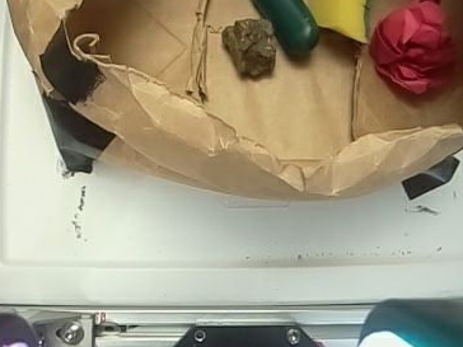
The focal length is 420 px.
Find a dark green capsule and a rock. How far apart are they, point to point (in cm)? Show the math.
Dark green capsule: at (276, 0), depth ≈ 27.8 cm
Rock: at (248, 40), depth ≈ 26.7 cm
Gap in the image plane ≈ 3.7 cm
Depth gap = 27.8 - 26.7 = 1.1 cm
Total distance = √(gap in the image plane² + depth gap²) = √(3.7² + 1.1²) = 3.9 cm
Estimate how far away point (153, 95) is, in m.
0.17
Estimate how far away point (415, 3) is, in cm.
25.2
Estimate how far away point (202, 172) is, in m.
0.18
